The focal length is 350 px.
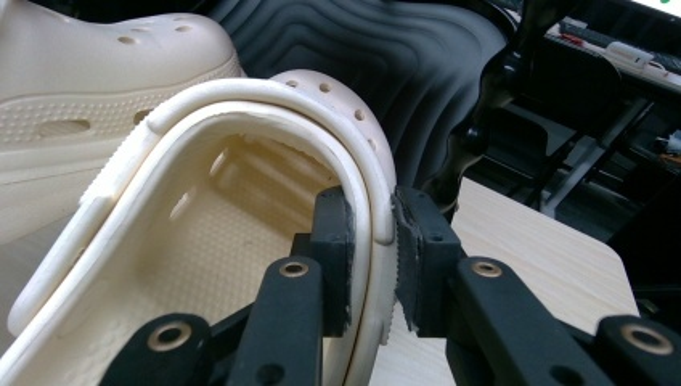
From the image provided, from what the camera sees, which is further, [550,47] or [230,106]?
[550,47]

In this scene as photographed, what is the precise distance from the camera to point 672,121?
5.191ft

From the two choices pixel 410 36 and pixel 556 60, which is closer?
pixel 410 36

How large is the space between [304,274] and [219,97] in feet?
0.229

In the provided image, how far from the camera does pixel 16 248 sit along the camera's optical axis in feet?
0.894

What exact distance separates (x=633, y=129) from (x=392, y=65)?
1.879m

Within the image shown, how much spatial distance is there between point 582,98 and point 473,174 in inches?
15.11

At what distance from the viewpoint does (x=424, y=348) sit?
0.296 metres

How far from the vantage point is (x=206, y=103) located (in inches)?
4.43

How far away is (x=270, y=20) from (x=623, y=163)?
2.272 m

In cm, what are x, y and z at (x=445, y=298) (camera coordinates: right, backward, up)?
(2.4, -7.8, -2.4)

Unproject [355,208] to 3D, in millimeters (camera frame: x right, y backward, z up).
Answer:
(5, -100, -4)

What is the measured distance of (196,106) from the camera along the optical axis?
4.40 inches

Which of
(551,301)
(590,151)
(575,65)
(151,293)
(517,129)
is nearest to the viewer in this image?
(151,293)

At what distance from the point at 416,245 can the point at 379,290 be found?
0.071 ft

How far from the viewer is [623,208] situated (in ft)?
6.261

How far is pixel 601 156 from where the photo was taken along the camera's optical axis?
1469 millimetres

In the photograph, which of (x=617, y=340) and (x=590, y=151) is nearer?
(x=617, y=340)

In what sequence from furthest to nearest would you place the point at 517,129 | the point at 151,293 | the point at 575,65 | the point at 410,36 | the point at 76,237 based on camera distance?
1. the point at 517,129
2. the point at 575,65
3. the point at 410,36
4. the point at 151,293
5. the point at 76,237

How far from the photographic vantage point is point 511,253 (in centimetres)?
41.9

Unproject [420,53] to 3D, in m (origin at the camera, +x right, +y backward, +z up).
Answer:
(0.069, -0.302, 0.120)

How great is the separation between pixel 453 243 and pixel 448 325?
1.9cm

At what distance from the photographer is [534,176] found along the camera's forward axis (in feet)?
3.549
